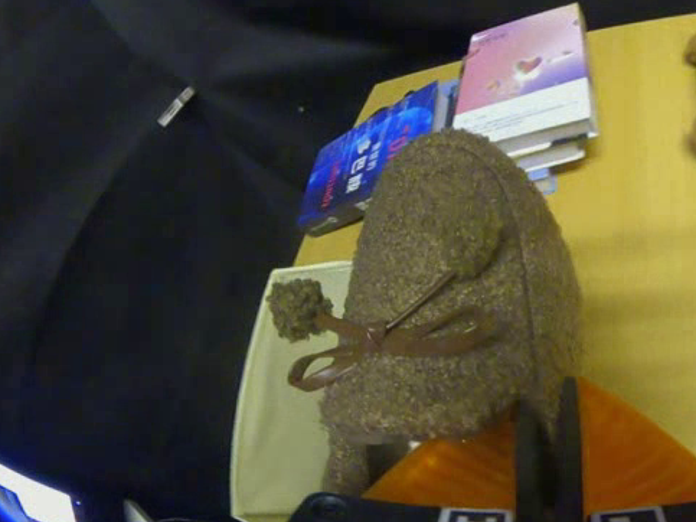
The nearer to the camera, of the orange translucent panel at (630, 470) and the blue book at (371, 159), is the orange translucent panel.
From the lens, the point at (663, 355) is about 0.32 metres away.
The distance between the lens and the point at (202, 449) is 0.92 metres.
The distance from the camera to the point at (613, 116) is 0.47 metres.
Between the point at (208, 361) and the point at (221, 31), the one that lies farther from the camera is the point at (208, 361).
